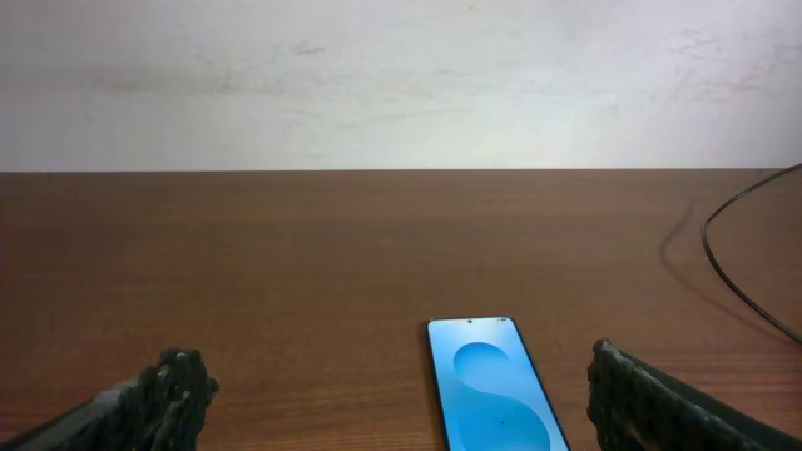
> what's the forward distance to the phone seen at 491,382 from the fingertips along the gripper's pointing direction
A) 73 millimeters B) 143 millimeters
B
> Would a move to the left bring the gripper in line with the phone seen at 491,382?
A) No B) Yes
A
